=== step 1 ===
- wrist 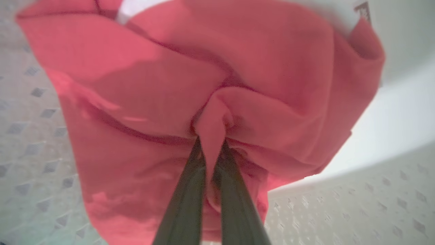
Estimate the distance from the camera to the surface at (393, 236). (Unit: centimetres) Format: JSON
{"result_cm": 11.2}
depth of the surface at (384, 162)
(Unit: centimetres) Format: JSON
{"result_cm": 13.3}
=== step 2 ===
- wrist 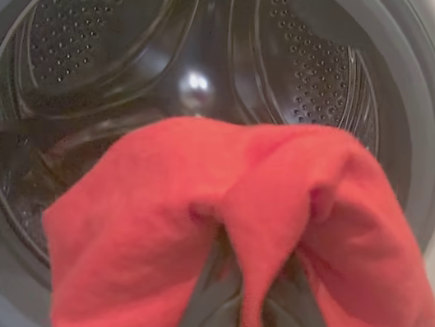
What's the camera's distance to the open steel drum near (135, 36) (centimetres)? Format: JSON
{"result_cm": 54.5}
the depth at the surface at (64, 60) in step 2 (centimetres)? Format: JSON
{"result_cm": 53.5}
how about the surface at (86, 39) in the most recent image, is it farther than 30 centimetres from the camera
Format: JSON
{"result": true}
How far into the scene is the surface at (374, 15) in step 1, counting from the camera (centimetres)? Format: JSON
{"result_cm": 9.2}
